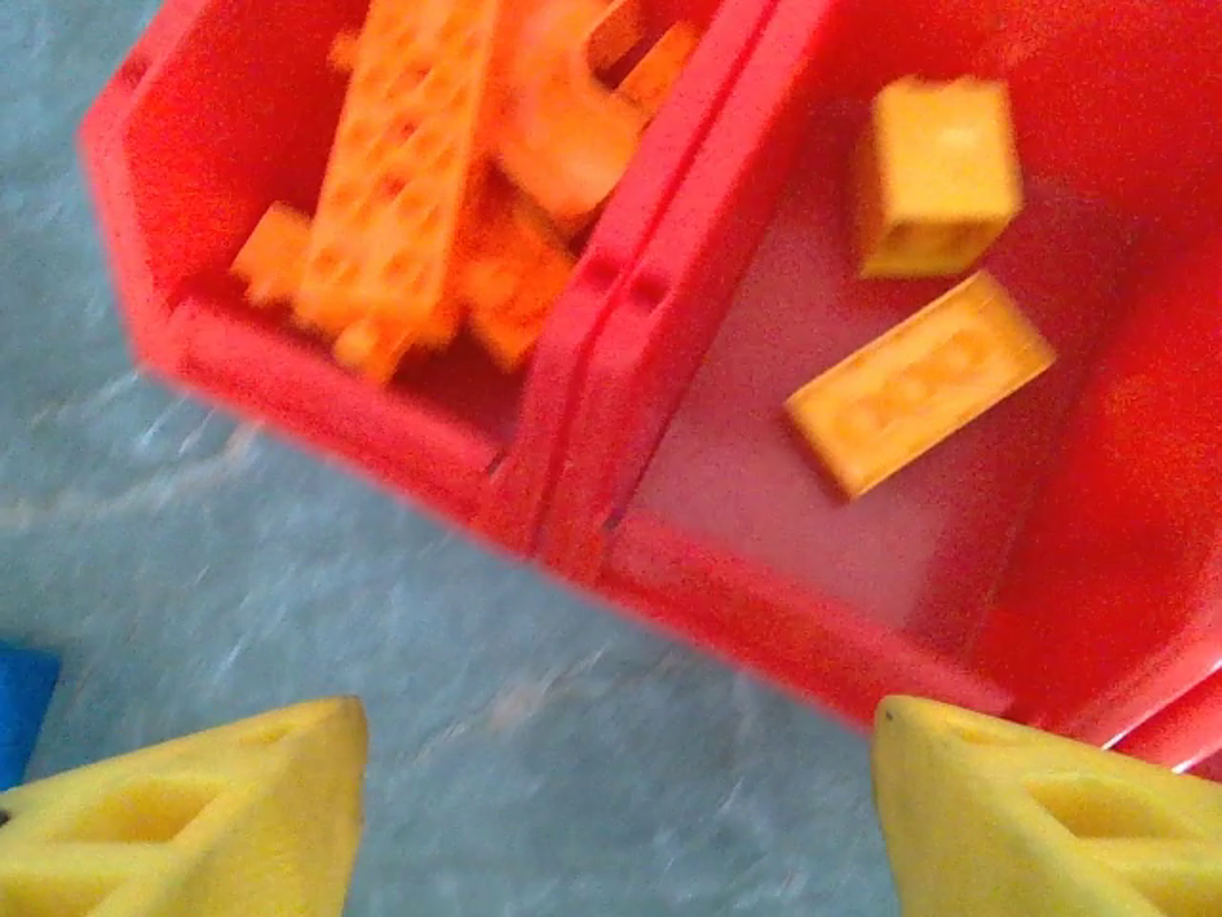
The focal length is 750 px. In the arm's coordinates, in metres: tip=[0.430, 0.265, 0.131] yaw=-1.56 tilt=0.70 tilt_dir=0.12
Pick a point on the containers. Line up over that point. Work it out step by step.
Containers: pixel (573, 383)
Where the gripper would land: (658, 681)
Gap right in the picture ~ -0.012 m
Gap up in the picture ~ 0.059 m
Picture right, in the arm's axes = (cos(yaw), sin(yaw)) = (cos(-1.56), sin(-1.56)) = (0.011, -1.000)
Picture up, in the arm's axes = (-sin(yaw), cos(yaw)) = (1.000, 0.011)
Move = gap right * picture right + gap up * picture up = -0.012 * (0.011, -1.000) + 0.059 * (1.000, 0.011) = (0.059, 0.013) m
New position = tip + move = (0.430, 0.265) + (0.059, 0.013) = (0.489, 0.278) m
Length of the move = sqrt(0.059**2 + 0.013**2) = 0.060 m
Already lined up (within 0.02 m)? 0.060 >= 0.02, so no
